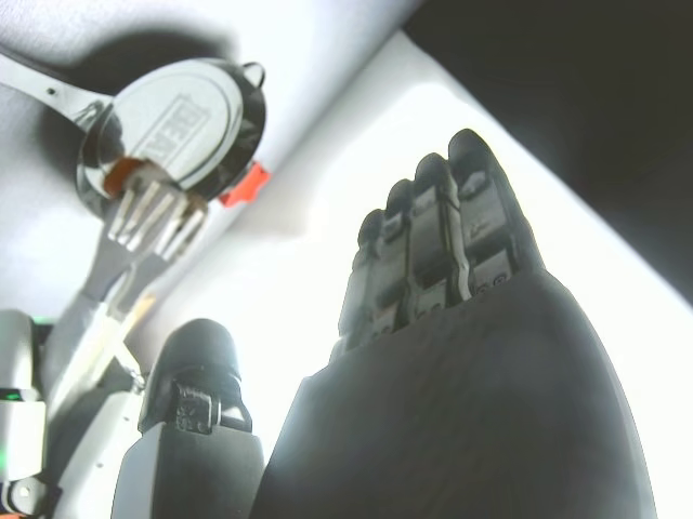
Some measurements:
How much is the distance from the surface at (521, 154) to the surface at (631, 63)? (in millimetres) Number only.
178
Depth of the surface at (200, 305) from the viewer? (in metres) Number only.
0.489
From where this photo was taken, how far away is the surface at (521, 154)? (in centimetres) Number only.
44.8
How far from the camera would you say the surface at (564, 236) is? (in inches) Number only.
17.5
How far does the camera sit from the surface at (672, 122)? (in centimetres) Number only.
43.7
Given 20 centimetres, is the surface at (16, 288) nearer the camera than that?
no
